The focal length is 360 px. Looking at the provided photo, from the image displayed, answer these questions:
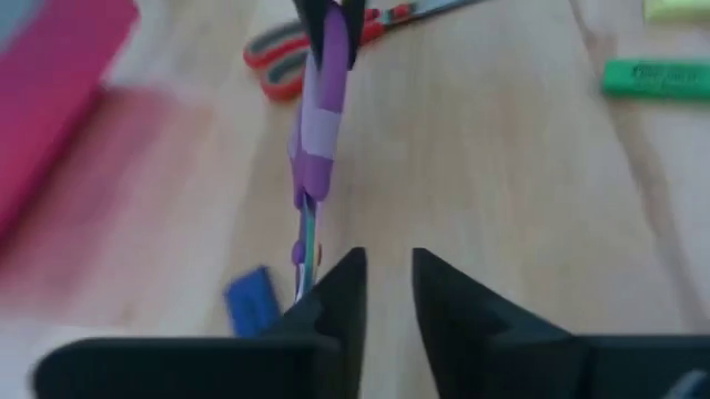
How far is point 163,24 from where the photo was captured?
0.362 metres

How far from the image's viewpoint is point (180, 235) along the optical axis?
20.2 centimetres

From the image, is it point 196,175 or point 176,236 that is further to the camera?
point 196,175

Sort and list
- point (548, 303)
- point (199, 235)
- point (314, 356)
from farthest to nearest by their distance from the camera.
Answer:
point (199, 235) > point (548, 303) > point (314, 356)

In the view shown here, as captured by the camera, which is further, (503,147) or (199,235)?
(199,235)

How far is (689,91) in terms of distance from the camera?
15.2 cm

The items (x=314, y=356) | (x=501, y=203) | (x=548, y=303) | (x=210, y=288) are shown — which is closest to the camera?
(x=314, y=356)

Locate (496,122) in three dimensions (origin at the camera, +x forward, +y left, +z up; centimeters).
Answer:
(18.0, -7.0, 4.0)

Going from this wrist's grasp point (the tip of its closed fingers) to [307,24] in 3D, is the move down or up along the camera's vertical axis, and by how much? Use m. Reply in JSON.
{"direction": "up", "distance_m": 0.093}

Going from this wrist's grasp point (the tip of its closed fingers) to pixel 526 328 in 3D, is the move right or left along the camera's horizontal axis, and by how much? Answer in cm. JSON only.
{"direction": "right", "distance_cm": 1.8}

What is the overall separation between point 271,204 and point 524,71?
0.154 m

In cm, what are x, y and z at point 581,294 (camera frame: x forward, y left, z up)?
(12.9, -8.1, -3.3)

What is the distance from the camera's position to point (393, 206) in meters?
0.171

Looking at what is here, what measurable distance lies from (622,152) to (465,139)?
2.63 inches

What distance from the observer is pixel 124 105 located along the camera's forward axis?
298 mm

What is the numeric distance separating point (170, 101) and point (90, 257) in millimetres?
132

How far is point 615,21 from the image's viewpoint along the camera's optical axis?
0.633ft

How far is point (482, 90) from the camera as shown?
194 mm

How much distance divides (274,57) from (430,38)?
0.110 meters

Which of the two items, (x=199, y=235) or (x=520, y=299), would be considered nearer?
(x=520, y=299)

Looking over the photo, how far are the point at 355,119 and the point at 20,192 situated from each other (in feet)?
0.618

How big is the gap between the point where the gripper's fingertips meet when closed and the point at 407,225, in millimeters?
57

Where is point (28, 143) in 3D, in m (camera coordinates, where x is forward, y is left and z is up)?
(0.190, 0.176, 0.032)

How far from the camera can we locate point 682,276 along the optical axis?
0.123 m

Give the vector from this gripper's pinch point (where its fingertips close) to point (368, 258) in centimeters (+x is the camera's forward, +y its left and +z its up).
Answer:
(5.1, 0.5, -0.6)

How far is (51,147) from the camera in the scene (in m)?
0.204

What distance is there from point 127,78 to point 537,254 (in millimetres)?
360
